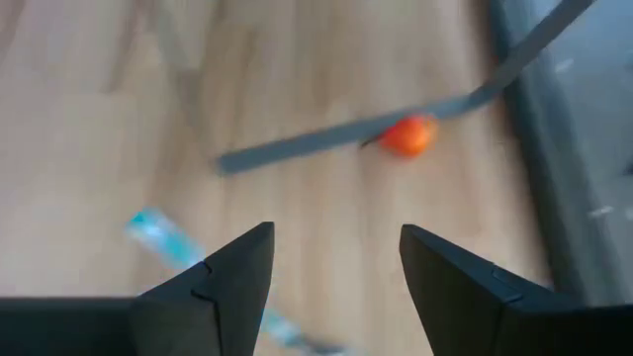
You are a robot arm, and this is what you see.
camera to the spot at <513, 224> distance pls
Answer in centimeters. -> Roughly 23.7 cm
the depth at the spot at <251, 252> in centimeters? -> Roughly 7.9 cm
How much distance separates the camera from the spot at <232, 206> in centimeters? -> Roughly 21.1 cm
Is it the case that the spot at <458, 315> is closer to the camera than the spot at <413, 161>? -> Yes
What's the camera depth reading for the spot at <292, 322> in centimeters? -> Roughly 19.1 cm
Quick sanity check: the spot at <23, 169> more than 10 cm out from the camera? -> Yes
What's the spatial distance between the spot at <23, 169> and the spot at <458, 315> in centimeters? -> Roughly 25.3 cm
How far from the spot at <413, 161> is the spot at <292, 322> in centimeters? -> Roughly 14.3 cm
